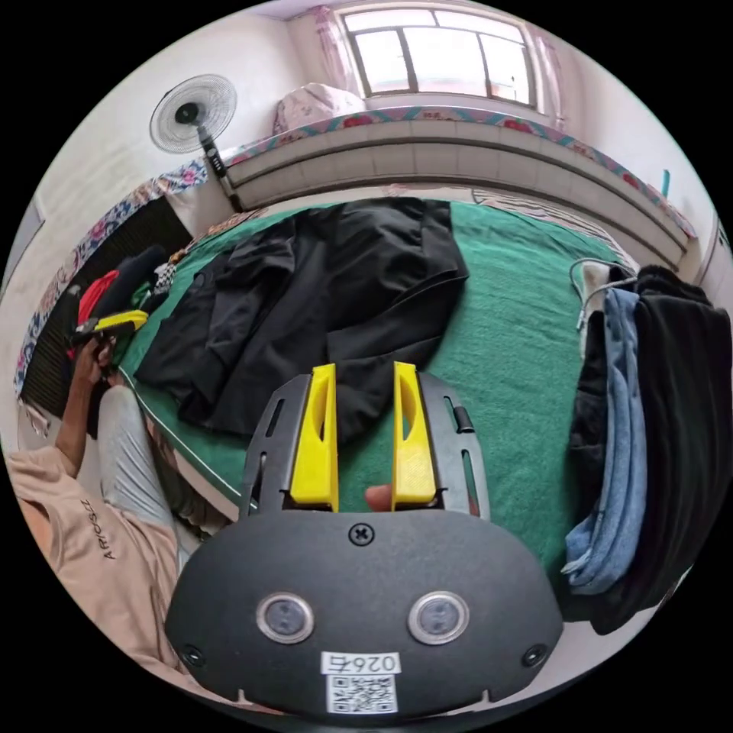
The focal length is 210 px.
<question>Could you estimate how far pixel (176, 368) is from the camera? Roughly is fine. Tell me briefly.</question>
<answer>Pixel (176, 368) has a depth from the camera of 37 cm.</answer>
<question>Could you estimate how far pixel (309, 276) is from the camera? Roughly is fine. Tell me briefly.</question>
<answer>Pixel (309, 276) has a depth from the camera of 44 cm.</answer>
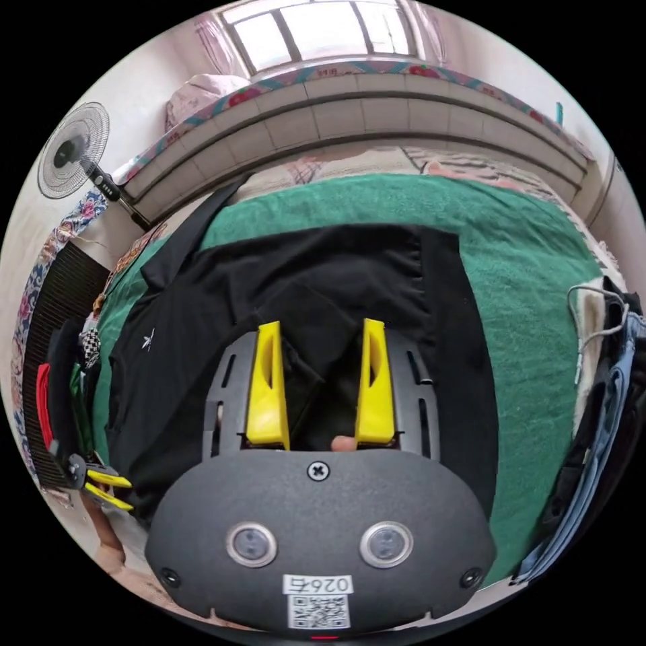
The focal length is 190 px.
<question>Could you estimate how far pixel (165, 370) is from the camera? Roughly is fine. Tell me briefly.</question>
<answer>Pixel (165, 370) has a depth from the camera of 28 cm.</answer>
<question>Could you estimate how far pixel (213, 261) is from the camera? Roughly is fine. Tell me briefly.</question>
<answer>Pixel (213, 261) has a depth from the camera of 34 cm.</answer>
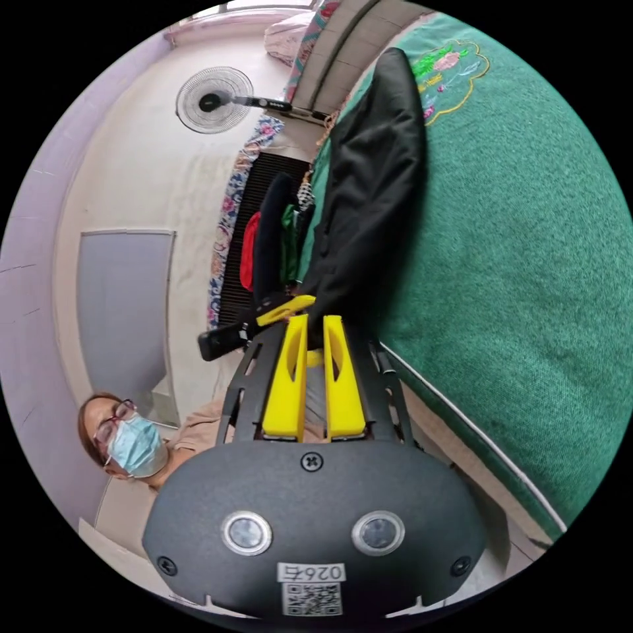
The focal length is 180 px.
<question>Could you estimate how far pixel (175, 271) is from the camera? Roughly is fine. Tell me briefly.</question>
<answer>Pixel (175, 271) has a depth from the camera of 134 cm.</answer>
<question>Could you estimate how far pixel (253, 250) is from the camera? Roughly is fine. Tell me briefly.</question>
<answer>Pixel (253, 250) has a depth from the camera of 83 cm.</answer>
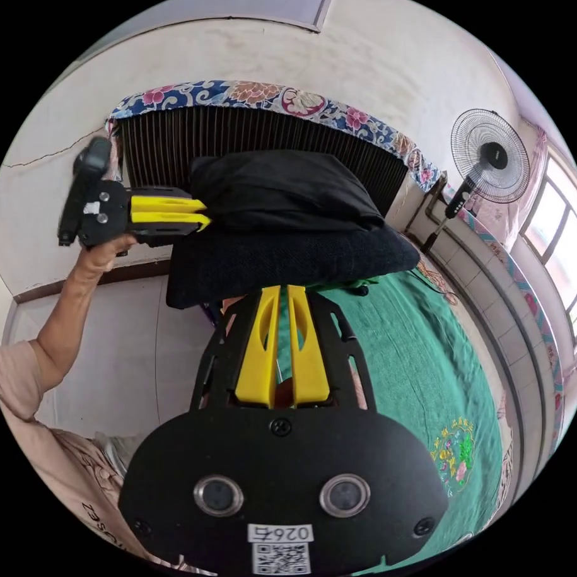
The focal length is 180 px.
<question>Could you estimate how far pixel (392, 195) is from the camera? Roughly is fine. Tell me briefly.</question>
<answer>Pixel (392, 195) has a depth from the camera of 98 cm.</answer>
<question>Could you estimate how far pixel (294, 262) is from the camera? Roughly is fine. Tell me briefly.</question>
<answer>Pixel (294, 262) has a depth from the camera of 34 cm.</answer>
